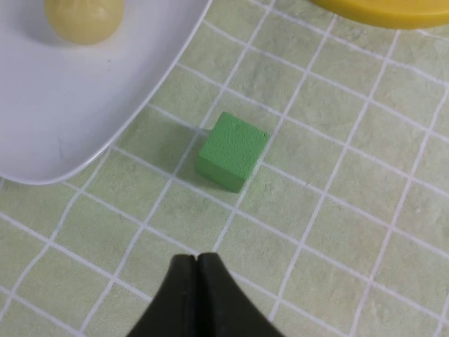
If an object at the centre and the off-white bun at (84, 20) were listed from right to left, would the off-white bun be listed after or before the centre object?
Options: after | before
after
In a mirrored, selfie-style preview of this shot, which way from the off-white bun is the green cube at (235, 142): left or right?
Options: right | left
left
If this picture were rotated 90 degrees clockwise, which of the off-white bun or the green cube at (235, 142) would be further left?
Options: the green cube | the off-white bun
the green cube
